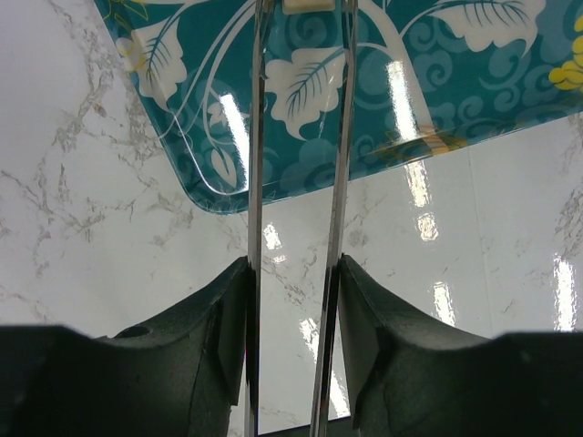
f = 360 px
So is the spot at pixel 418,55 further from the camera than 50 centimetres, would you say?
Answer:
No.
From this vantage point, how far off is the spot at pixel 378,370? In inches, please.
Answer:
Roughly 2.8 inches.
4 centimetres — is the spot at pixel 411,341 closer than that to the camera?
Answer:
No.
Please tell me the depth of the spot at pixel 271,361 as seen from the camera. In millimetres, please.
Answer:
Roughly 287 millimetres.
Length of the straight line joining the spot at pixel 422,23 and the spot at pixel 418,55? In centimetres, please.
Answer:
Roughly 1.6 centimetres.
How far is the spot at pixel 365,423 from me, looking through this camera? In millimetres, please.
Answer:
Roughly 87 millimetres.
